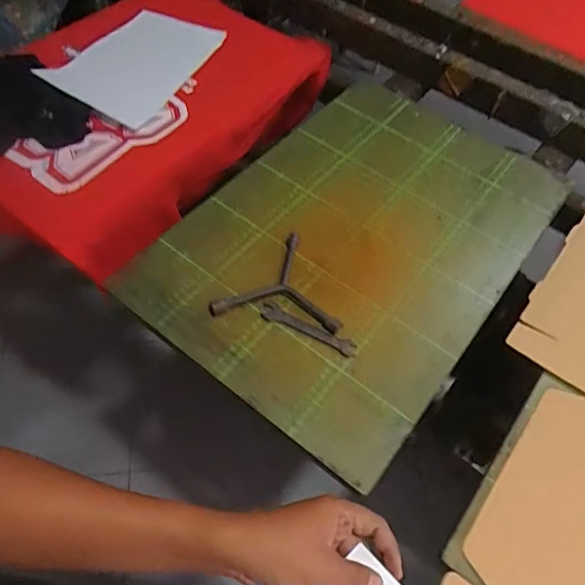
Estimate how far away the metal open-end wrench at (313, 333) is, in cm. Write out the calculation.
Edge pixels: (259, 305), (355, 353)
True span parallel to the image plane ≈ 13.1 cm
Apparent span = √((355 - 259)² + (353 - 305)²) = 107 px
Focal length ≈ 510 px
Distance = focal length × true span / apparent span = 510 × 13.1 / 107 = 62.4 cm
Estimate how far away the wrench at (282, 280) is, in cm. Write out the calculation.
Edge pixels: (213, 316), (333, 317)
True span parallel to the image plane ≈ 15.2 cm
Apparent span = √((333 - 213)² + (317 - 316)²) = 120 px
Distance = focal length × true span / apparent span = 510 × 15.2 / 120 = 64.6 cm
